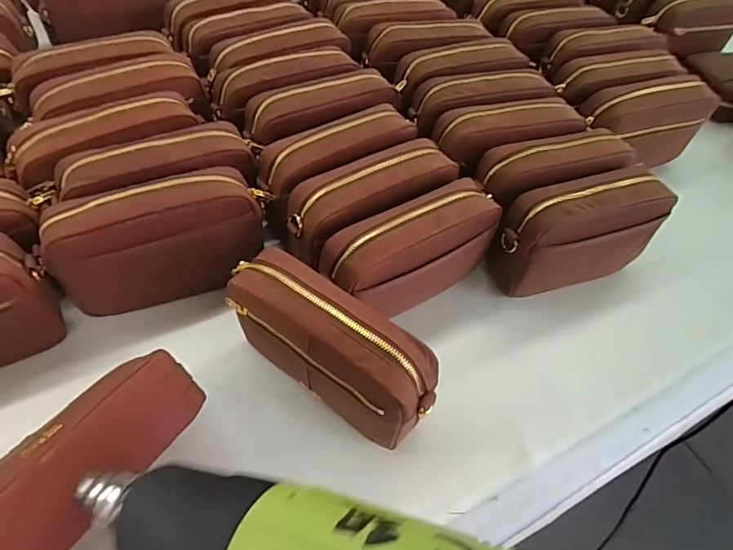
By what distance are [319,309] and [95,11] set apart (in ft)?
2.03

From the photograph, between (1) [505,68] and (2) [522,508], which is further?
(1) [505,68]

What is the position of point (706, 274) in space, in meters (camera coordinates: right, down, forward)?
(0.384, 0.000, 0.535)

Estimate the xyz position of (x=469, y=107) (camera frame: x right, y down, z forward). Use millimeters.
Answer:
(119, -194, 548)

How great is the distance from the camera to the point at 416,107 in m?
0.59

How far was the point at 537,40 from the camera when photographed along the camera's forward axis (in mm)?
689

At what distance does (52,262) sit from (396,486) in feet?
1.18

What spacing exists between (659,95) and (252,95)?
0.49 meters

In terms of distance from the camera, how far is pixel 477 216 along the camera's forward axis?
1.486ft

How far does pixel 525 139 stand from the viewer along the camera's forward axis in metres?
0.52

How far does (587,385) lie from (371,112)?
0.37 meters

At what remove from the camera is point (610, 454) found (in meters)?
0.44

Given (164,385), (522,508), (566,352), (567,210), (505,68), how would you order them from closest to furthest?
(164,385) → (522,508) → (567,210) → (566,352) → (505,68)

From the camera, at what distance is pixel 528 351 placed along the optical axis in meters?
0.52

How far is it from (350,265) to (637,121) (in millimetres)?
418

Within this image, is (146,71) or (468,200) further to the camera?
(146,71)

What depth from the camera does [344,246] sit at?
1.380 ft

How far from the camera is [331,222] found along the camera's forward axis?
44.2 cm

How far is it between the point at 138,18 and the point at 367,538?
771mm

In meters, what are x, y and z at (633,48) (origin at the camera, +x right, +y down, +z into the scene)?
(0.360, -0.306, 0.640)

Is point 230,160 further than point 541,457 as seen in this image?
Yes

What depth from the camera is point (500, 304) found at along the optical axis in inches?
21.12

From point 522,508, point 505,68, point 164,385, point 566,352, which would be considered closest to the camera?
point 164,385
